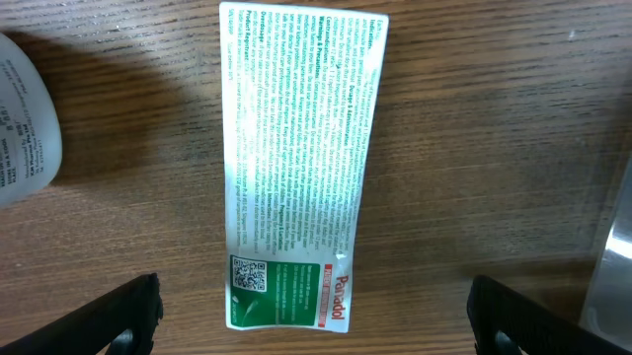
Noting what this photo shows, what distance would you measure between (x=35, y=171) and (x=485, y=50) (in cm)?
17.5

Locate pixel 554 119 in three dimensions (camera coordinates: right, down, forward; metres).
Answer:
(0.097, -0.024, 0.130)

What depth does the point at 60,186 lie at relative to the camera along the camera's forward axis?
0.138 m

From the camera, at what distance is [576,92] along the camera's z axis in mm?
127

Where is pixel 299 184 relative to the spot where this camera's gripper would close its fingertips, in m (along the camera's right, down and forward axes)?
(-0.005, -0.032, 0.012)

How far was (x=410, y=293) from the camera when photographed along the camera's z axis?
0.158m

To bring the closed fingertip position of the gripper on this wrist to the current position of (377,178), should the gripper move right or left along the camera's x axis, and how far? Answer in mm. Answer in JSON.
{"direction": "right", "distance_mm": 27}

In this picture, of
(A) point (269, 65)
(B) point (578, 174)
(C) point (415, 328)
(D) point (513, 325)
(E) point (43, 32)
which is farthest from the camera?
(C) point (415, 328)

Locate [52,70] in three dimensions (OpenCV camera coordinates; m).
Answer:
(-0.102, -0.042, 0.122)

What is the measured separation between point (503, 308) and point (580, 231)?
0.338 ft

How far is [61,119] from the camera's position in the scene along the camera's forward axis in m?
0.128

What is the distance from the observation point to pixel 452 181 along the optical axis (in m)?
0.139

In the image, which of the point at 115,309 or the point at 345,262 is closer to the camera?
the point at 115,309

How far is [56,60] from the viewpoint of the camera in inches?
4.77

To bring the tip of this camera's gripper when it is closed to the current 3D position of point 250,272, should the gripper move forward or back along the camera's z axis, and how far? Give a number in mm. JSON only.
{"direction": "forward", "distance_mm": 23}

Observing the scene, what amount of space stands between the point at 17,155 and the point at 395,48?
13.9cm

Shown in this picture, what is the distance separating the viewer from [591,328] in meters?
0.166

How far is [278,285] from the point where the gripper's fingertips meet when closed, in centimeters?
2.8

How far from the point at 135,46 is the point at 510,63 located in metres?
0.143

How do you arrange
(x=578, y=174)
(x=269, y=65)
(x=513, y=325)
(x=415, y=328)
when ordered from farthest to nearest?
(x=415, y=328) > (x=578, y=174) > (x=269, y=65) > (x=513, y=325)

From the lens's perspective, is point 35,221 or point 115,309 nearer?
point 115,309

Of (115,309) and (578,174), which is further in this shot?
(578,174)

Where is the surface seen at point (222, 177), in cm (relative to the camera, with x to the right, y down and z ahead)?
(-4.1, 0.0, 13.8)

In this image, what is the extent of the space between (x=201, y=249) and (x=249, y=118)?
0.077 metres

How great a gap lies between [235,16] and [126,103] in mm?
63

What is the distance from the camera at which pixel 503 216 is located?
14.5 centimetres

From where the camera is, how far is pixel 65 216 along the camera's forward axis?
0.143m
